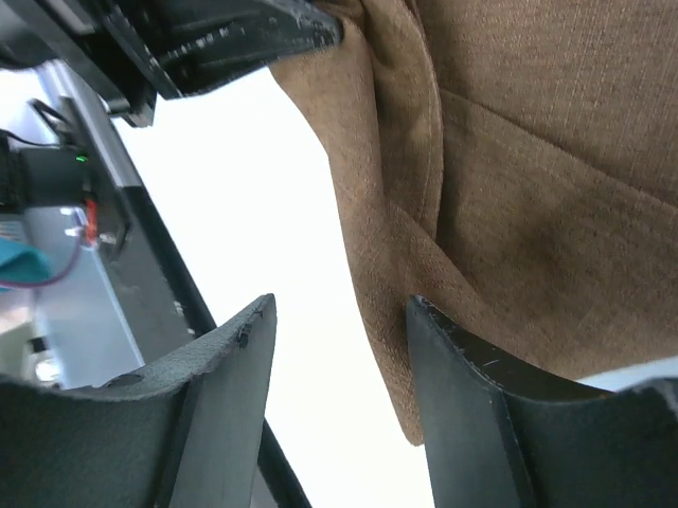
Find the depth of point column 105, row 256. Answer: 18.5 inches or so.
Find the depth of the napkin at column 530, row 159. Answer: 6.2 inches or so.
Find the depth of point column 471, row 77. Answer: 6.7 inches or so.
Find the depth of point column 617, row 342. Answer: 5.6 inches or so.
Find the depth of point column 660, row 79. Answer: 5.1 inches or so.
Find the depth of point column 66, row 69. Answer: 18.6 inches or so.
